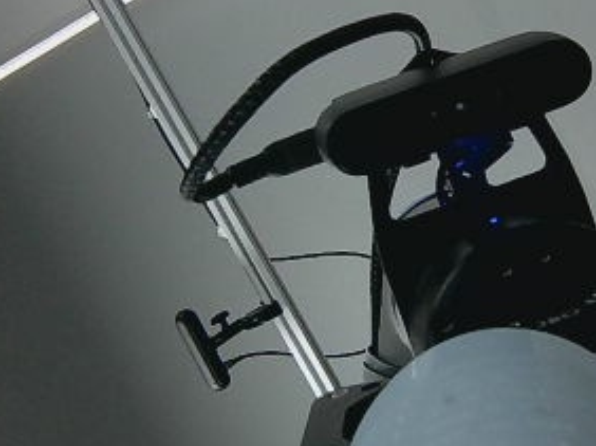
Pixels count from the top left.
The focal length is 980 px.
Looking at point (24, 313) and point (436, 7), what sits nearer the lens is point (436, 7).
The z-distance from the camera to point (586, 356) is 0.18 meters.
Seen from the camera, point (60, 425) lies at a depth of 2.91 meters.
In the depth comparison of point (45, 113) and point (110, 26), the closer one is point (110, 26).
distance from point (110, 26) to point (60, 425) is roughly 1.77 meters
The camera is separated from point (377, 404) by 0.19 meters.
The straight-line distance between point (45, 113) and point (24, 313) is 0.56 meters.
